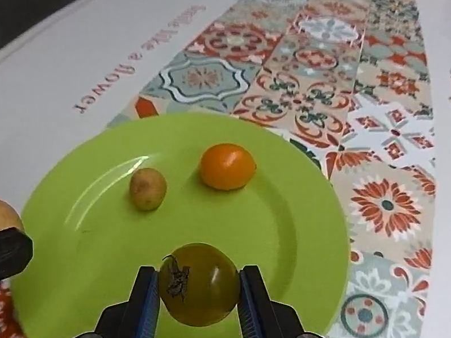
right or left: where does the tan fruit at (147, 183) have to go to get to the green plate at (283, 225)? right
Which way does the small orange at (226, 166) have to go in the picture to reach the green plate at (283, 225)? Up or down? down
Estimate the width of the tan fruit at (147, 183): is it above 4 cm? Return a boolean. false
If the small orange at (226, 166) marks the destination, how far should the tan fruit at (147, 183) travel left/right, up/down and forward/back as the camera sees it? 5.2 cm right, 1.2 cm up, 0.5 cm forward
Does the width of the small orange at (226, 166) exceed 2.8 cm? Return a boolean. true
